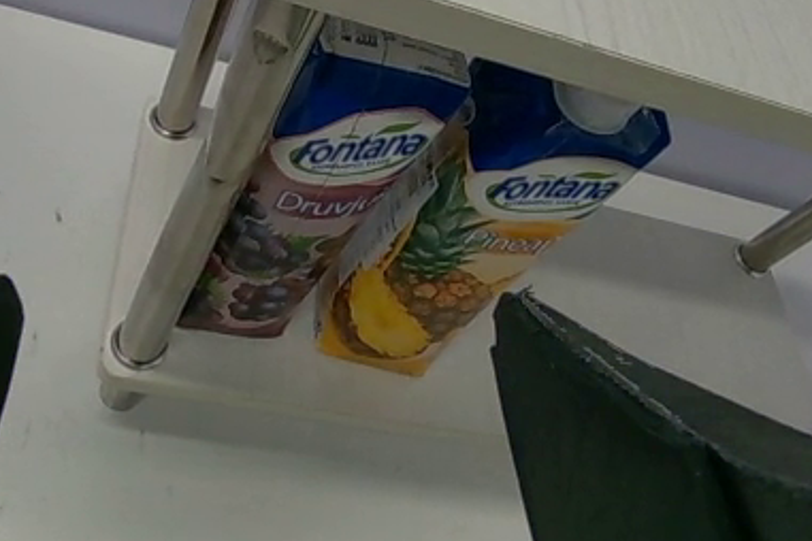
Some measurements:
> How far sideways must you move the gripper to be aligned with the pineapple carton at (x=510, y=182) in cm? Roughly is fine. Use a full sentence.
The lateral shift required before the jaws line up with the pineapple carton at (x=510, y=182) is 9 centimetres right.
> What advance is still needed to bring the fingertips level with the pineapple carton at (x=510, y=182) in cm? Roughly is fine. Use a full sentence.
The along-axis distance from the fingertips to the pineapple carton at (x=510, y=182) works out to 14 centimetres.
